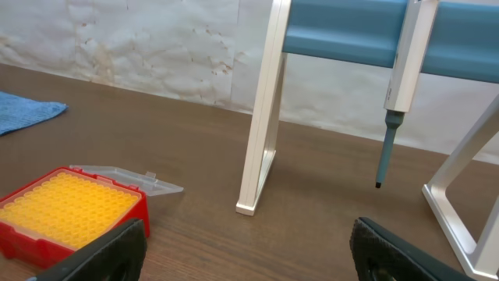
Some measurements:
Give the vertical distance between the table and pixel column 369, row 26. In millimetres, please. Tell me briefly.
Measured up from the table, pixel column 369, row 26 is at 245 mm.

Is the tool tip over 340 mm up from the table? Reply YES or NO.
NO

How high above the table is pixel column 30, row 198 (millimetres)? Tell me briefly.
Relative to the table, the height of pixel column 30, row 198 is 61 mm.

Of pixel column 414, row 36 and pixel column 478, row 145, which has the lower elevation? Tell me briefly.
The one that's lower is pixel column 478, row 145.

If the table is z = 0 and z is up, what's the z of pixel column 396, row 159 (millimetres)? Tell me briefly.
Relative to the table, the height of pixel column 396, row 159 is 0 mm.

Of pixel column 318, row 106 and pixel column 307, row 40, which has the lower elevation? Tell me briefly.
Of pixel column 318, row 106 and pixel column 307, row 40, pixel column 318, row 106 is lower.

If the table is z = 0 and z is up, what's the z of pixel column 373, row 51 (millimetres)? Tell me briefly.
Relative to the table, the height of pixel column 373, row 51 is 222 mm.

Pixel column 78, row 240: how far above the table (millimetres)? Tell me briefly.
Measured up from the table, pixel column 78, row 240 is at 60 mm.

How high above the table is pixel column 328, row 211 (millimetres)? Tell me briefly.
Measured up from the table, pixel column 328, row 211 is at 0 mm.

